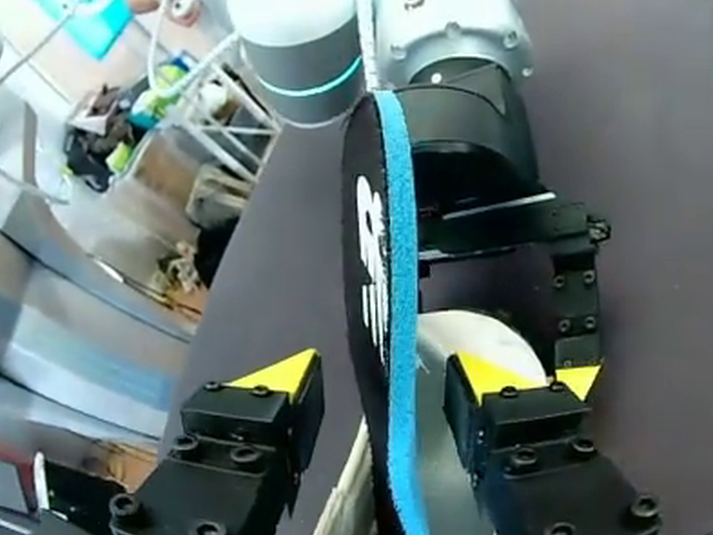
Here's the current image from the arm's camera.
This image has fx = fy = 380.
Prompt: Of the spot at pixel [537, 102] and the spot at pixel [253, 111], is the latter farther from the camera?
(A) No
(B) Yes
Response: B

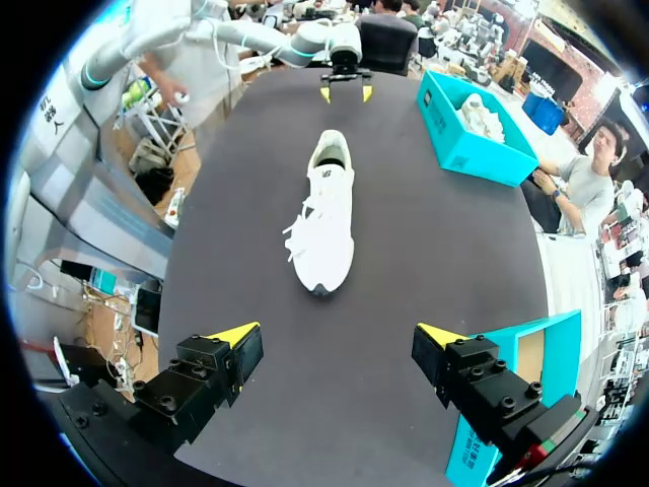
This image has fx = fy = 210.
Prompt: Of the spot at pixel [476, 293] and the spot at pixel [234, 412], is the latter farther from the camera?
(A) No
(B) Yes
Response: A

